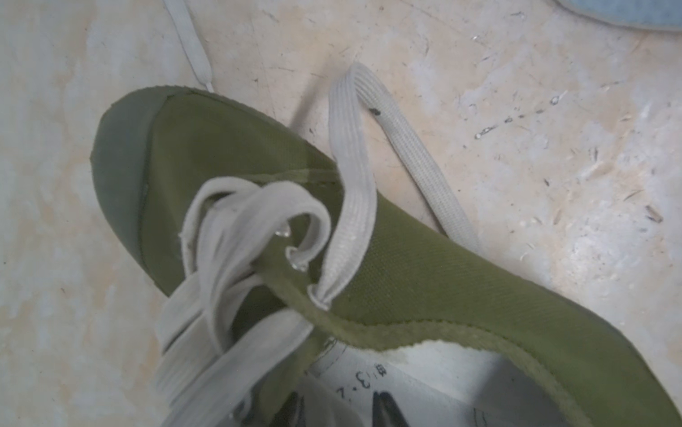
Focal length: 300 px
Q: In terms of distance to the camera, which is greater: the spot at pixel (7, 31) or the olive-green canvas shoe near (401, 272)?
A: The spot at pixel (7, 31).
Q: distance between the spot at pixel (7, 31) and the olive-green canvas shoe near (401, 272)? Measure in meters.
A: 0.275 m.
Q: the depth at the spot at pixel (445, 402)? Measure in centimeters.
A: 14.4 cm.
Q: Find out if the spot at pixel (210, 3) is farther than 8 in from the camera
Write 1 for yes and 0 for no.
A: 0
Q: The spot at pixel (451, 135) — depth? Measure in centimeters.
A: 14.1 cm.
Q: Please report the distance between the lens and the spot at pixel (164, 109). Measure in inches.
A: 4.7 in.
